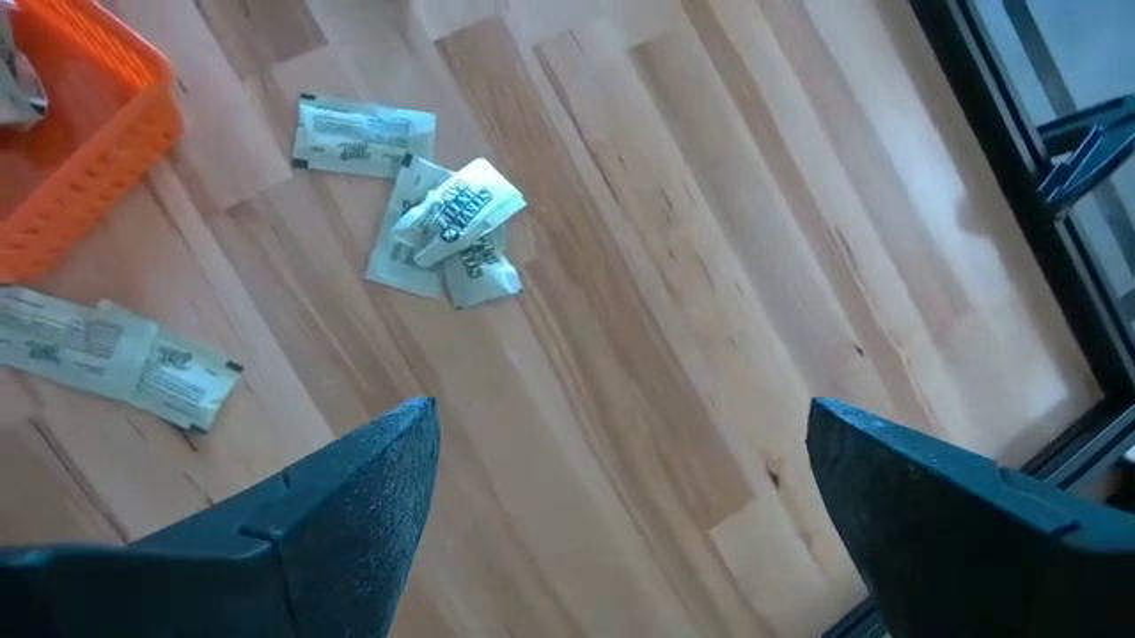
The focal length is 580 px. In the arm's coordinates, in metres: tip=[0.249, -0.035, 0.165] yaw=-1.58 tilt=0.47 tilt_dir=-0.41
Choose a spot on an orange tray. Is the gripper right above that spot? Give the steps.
Orange tray: pixel (77, 160)
Going straight down, the gripper lands at: (527, 383)
Error right in the picture ≈ -0.163 m
Error up in the picture ≈ 0.079 m
Picture right, in the arm's axes = (cos(yaw), sin(yaw)) = (cos(-1.58), sin(-1.58)) = (-0.009, -1.000)
Picture up, in the arm's axes = (-sin(yaw), cos(yaw)) = (1.000, -0.009)
Move = error right × picture right + error up × picture up = -0.163 × (-0.009, -1.000) + 0.079 × (1.000, -0.009) = (0.080, 0.162) m
Target = tip + move = (0.249, -0.035) + (0.080, 0.162) = (0.329, 0.127) m
Length of the move = √(0.080² + 0.162²) = 0.181 m
Lined up (within 0.02 m)? 0.181 ≥ 0.02, so no
